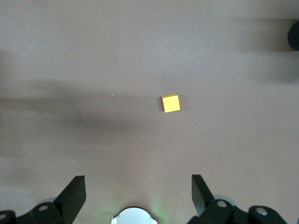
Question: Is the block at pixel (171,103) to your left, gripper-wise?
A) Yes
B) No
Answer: B)

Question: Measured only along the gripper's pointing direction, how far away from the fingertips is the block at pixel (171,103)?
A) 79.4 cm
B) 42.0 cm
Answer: B)

